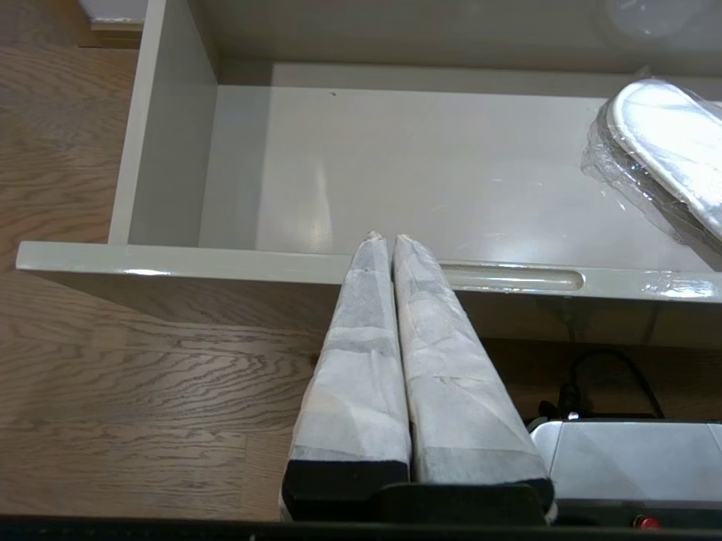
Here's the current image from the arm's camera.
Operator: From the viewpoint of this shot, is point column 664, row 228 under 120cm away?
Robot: yes
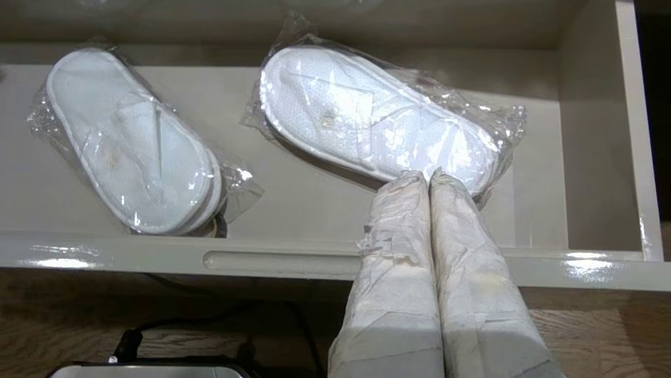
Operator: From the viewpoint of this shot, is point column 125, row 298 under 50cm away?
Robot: no
